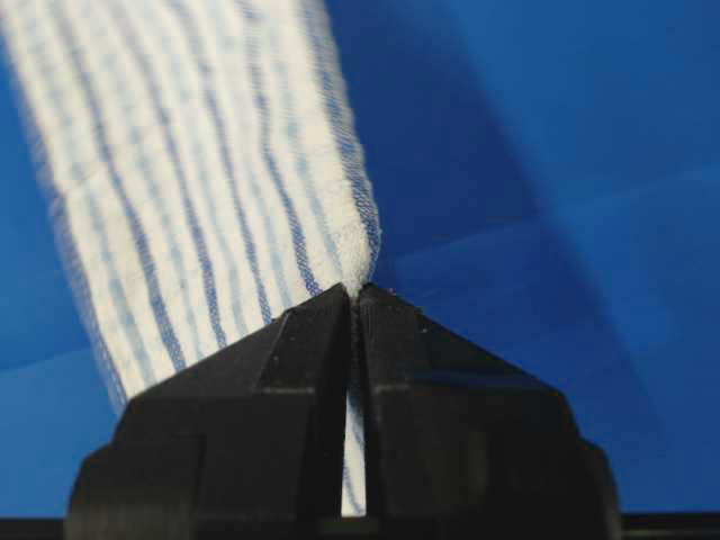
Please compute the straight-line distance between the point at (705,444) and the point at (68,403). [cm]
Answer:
20 centimetres
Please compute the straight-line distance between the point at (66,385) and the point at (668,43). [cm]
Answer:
25 centimetres
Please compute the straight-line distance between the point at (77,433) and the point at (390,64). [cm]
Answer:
17 centimetres
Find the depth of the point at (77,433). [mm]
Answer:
243 millimetres
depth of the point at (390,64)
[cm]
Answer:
28 centimetres
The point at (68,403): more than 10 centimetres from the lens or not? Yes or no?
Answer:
yes
